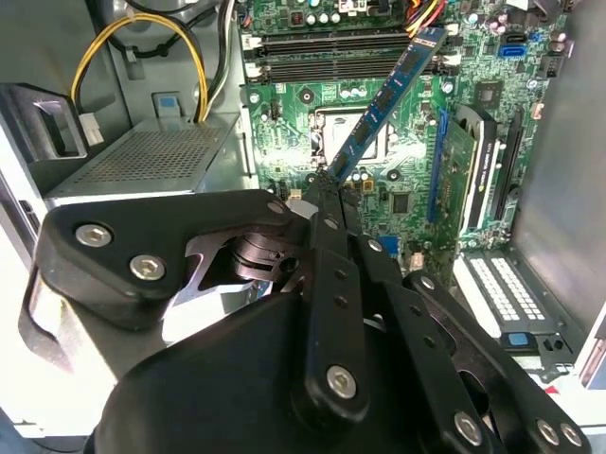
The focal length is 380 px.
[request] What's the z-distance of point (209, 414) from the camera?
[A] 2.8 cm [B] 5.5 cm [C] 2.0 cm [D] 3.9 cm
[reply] [B] 5.5 cm
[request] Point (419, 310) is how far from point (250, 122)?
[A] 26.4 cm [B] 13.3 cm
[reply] [A] 26.4 cm
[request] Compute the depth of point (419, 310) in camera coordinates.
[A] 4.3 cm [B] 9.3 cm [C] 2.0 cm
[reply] [B] 9.3 cm
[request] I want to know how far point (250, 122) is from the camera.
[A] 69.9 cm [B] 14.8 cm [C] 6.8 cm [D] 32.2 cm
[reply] [D] 32.2 cm
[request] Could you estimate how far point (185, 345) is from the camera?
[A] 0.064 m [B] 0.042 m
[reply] [A] 0.064 m
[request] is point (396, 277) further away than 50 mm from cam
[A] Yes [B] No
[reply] [A] Yes
